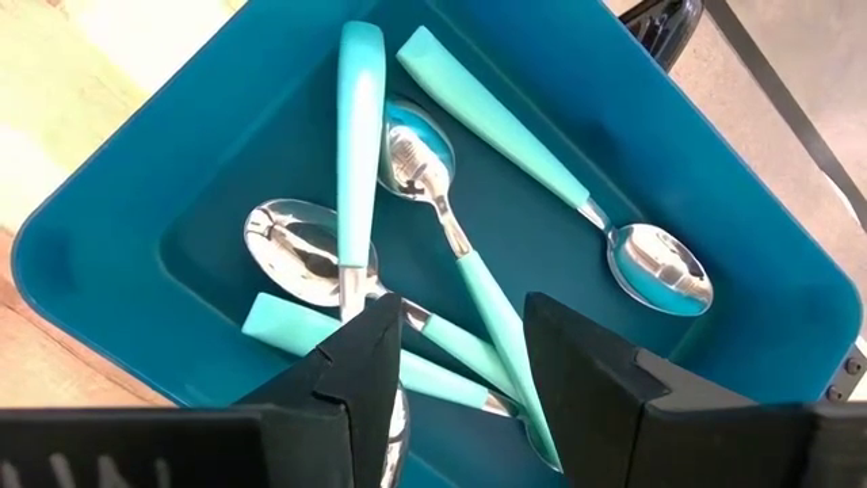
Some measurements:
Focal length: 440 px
What move in the plane at right angles to the fingers makes the tool tip face the teal spoon handle seen at (285, 324) head-on?

7.0 cm left and 3.8 cm down, then it's aligned.

Tell me the sideways distance I'd have to cover to line up with the teal-handled utensil seen at (657, 271).

Roughly 10.0 cm right for the teal-handled utensil seen at (657, 271).

What left-right shift would put the TCP in line with the teal bin seen at (140, 275)?

Roughly 12.3 cm left for the teal bin seen at (140, 275).

How much further along its pointing direction must the tool tip go to reach the level of the teal spoon handle seen at (285, 324)?

I'd say 5.9 cm.

